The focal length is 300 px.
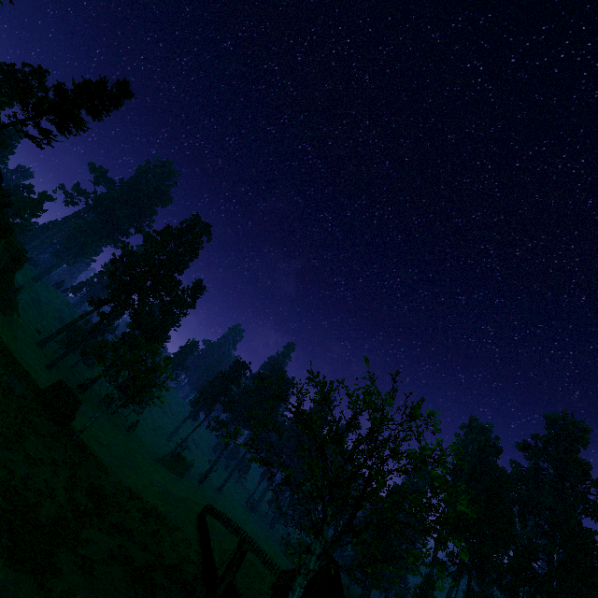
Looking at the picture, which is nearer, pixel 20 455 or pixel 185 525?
pixel 20 455

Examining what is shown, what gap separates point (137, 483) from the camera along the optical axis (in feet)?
119

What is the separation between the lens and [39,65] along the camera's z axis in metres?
48.8

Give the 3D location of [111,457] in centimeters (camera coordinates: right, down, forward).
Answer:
(-2383, 2014, 3803)

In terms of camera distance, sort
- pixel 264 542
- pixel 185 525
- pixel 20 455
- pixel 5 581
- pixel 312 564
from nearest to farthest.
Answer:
pixel 5 581 → pixel 312 564 → pixel 20 455 → pixel 185 525 → pixel 264 542

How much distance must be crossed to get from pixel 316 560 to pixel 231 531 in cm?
3921

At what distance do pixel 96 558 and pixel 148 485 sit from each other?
2683cm

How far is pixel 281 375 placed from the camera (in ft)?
62.3

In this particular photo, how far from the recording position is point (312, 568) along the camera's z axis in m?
14.8

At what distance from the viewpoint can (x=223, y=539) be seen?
40.3m

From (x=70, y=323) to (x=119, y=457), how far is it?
104 feet

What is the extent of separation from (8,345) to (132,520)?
21.6 meters

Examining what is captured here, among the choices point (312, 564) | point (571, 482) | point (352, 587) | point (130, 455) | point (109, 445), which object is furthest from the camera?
point (352, 587)

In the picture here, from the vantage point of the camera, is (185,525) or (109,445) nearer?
(185,525)

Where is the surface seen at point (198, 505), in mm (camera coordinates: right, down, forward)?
(-13773, 28380, 41000)

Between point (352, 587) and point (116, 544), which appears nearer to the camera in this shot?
point (116, 544)

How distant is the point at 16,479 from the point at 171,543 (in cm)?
1515

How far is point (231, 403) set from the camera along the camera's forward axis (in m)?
79.2

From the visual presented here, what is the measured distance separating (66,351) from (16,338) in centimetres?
1916

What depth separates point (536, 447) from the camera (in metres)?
75.4

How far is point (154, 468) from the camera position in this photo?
5122 centimetres

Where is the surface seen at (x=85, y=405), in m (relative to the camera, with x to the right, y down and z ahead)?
(-38.38, 19.06, 53.75)

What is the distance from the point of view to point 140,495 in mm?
30875
